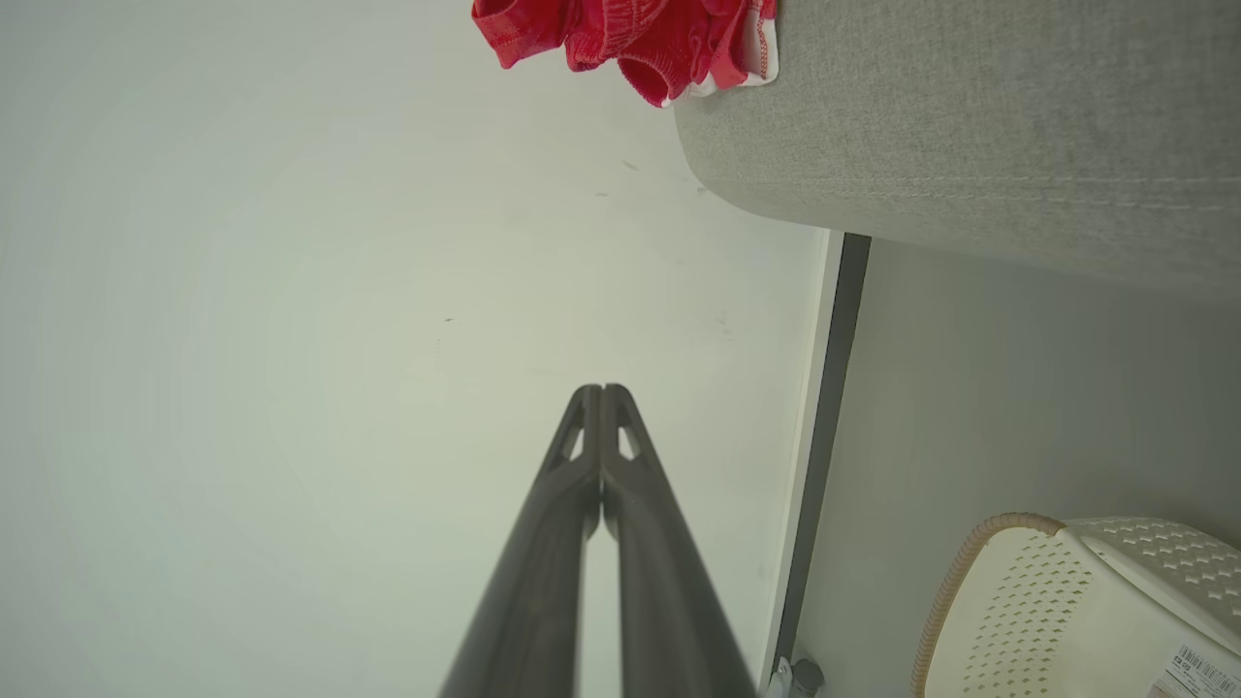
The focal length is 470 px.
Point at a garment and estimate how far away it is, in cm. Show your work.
Pixel: (691, 47)
Edge pixels: (495, 53), (775, 53)
Apparent size = 775 − 495 = 280 px
Real size ≈ 15.2 cm
Depth = focal length × real size ÷ apparent size = 470 × 15.2 ÷ 280 = 25.5 cm
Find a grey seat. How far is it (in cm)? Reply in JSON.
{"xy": [1010, 129], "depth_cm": 13.6}
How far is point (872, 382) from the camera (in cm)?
69.8
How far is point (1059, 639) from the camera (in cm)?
43.8
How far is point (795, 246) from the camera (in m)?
0.657
